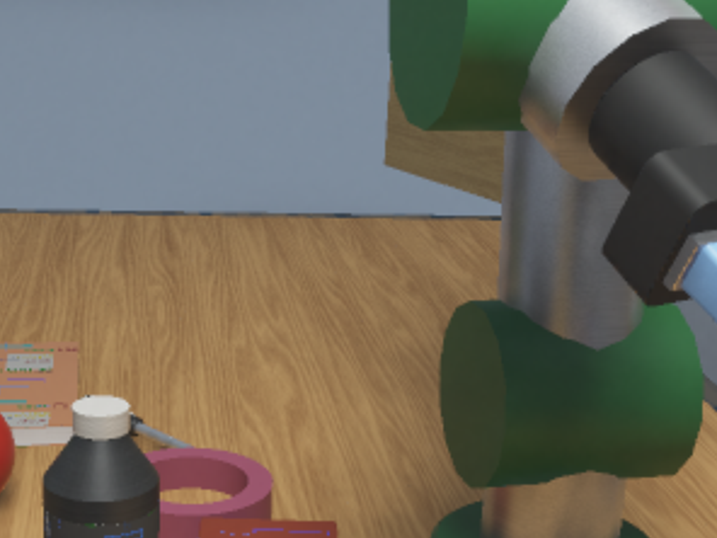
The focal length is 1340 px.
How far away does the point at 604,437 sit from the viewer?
2.383 ft

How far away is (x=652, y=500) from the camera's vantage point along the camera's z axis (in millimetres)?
951

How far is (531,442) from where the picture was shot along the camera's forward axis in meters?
0.71

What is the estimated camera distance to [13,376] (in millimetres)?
1073
